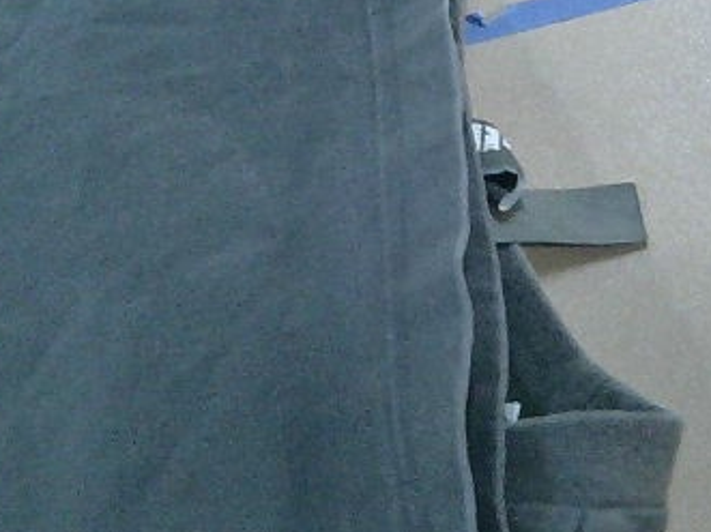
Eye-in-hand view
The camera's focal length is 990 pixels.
### How far apart, point to point, are pixel (301, 63) and the small neck tag at (576, 217) (inches)? A rough figure will do. Return JSON.
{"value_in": 3}

### If you stretched a string from pixel (563, 397) straight to pixel (267, 13), how long would it be (inches)? A rough figure will do. Return JSON.
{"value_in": 5}

### Estimate the distance from the camera to pixel (484, 264). Report lengths in inches. A rough figure will do. Return JSON.
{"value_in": 8}

### How far apart are pixel (701, 335) and pixel (293, 530) in real space, point to point (inches)? A rough figure will do. Return JSON.
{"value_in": 4}

### Distance of the small neck tag at (576, 217) from the lens (inches)? A rough figure will do. Return JSON.
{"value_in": 9}

